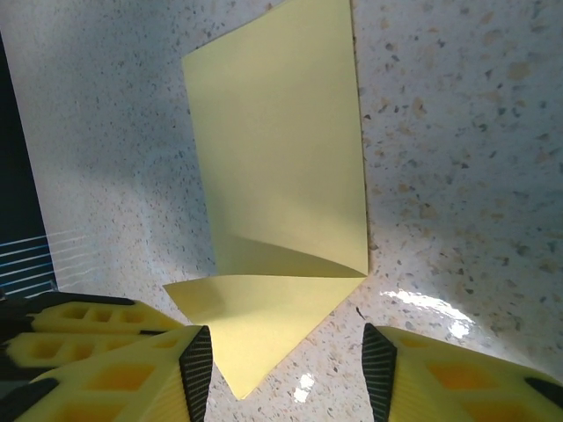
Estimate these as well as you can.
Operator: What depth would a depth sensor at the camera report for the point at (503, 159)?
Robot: 3.3 inches
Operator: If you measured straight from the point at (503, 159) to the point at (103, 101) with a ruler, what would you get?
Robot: 11.1 inches
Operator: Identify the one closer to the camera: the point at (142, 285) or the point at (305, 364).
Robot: The point at (305, 364)
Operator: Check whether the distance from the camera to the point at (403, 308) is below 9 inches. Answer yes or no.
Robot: Yes
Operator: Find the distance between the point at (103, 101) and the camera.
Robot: 10.6 inches
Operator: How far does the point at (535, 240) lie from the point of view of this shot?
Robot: 3.2 inches
